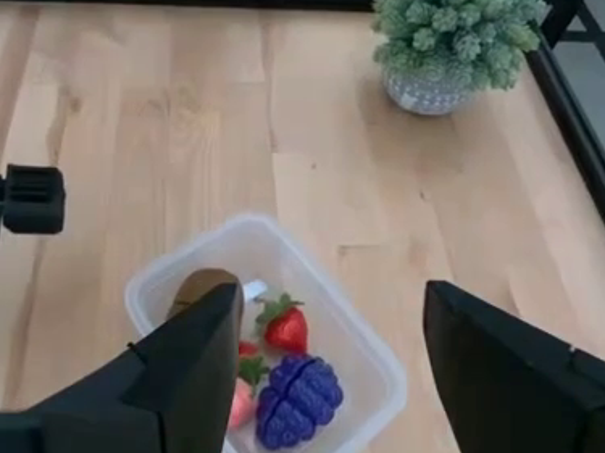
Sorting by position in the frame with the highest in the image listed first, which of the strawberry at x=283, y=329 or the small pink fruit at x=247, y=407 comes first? The strawberry
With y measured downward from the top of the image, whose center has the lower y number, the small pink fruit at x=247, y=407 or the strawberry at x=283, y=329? The strawberry
